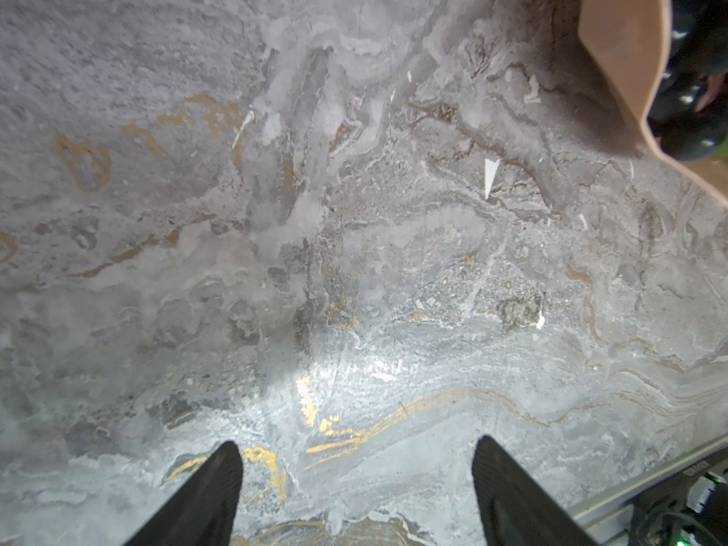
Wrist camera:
the surface at (485, 166) distance from lens (metres)	0.161
estimated depth of the surface at (389, 443) (metres)	0.158
the surface at (548, 238) depth (metres)	0.187
camera depth of the surface at (117, 51) (metres)	0.096
closer to camera (the surface at (397, 101) vs the surface at (97, 446))	surface at (97, 446)
the surface at (579, 179) camera range (metres)	0.192
